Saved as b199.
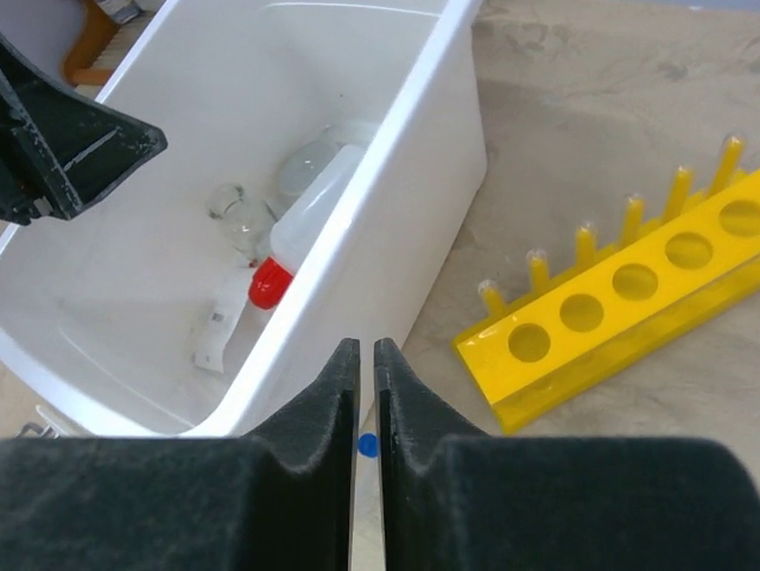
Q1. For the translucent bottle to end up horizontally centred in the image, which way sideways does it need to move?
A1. Right.

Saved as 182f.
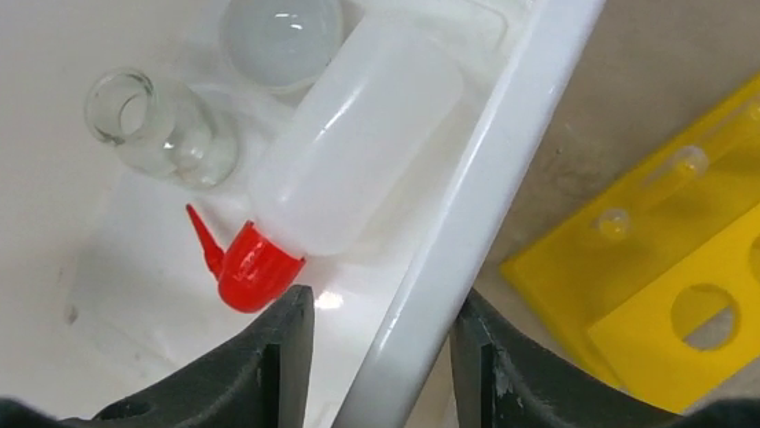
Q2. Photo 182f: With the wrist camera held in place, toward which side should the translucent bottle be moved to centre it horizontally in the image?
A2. Right.

